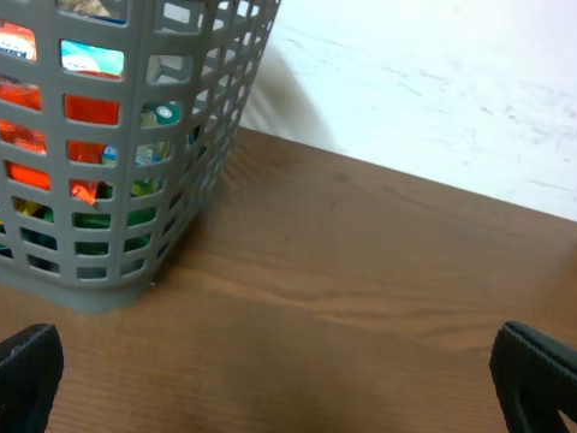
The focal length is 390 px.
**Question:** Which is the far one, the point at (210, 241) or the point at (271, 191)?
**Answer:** point at (271, 191)

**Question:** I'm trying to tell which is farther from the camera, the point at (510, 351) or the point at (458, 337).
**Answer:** point at (458, 337)

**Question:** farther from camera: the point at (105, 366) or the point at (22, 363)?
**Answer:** point at (105, 366)

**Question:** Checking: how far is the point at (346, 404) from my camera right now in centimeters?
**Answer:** 27.7

